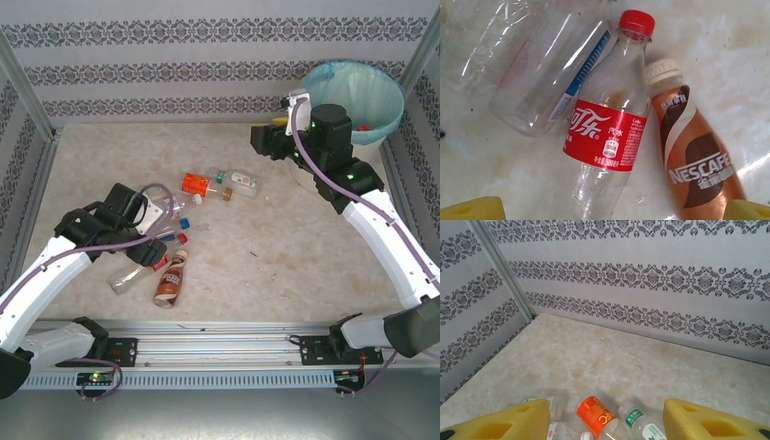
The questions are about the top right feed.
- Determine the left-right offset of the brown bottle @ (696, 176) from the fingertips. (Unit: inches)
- right: 2.5 inches
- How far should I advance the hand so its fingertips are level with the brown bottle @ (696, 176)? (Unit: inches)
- 3.8 inches
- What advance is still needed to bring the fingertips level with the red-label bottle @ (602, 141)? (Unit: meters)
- 0.106 meters
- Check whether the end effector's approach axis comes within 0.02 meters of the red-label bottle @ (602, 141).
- nope
